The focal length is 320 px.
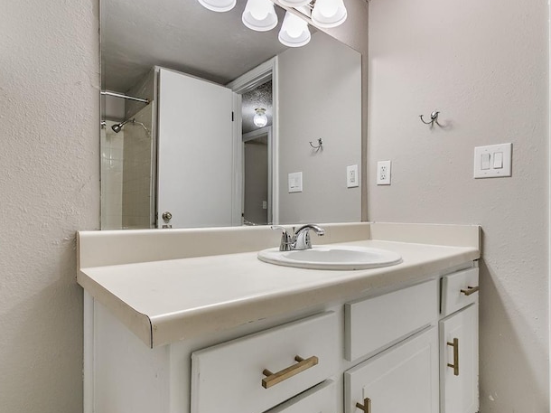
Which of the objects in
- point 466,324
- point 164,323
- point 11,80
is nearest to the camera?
point 164,323

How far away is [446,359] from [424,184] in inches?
26.4

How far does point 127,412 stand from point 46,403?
0.33 meters

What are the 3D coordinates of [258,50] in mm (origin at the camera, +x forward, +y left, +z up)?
(1198, 62, 577)

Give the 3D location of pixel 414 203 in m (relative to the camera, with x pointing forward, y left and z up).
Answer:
(1.39, -0.59, 0.01)

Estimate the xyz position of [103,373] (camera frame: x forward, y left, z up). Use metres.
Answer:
(0.74, 0.40, -0.38)

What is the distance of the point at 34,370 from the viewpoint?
0.75m

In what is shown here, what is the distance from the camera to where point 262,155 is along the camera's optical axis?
48.5 inches

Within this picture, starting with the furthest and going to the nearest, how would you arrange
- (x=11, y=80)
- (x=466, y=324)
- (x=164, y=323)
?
1. (x=466, y=324)
2. (x=11, y=80)
3. (x=164, y=323)

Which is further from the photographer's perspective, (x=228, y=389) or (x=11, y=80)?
(x=11, y=80)

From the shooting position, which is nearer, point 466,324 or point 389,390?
point 389,390

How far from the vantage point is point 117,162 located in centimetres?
87

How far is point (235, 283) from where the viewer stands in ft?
2.05

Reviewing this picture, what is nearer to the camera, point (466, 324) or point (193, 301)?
point (193, 301)

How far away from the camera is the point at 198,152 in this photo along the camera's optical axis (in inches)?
41.1

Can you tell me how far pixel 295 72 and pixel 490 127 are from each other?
29.8 inches

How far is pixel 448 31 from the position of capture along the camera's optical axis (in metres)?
1.30

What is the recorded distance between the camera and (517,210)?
1.10m

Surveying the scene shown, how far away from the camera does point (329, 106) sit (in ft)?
4.85

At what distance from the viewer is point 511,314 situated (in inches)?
44.5

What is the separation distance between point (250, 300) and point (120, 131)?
636mm

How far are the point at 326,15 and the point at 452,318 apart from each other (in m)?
1.26

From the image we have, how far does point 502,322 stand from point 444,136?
72cm
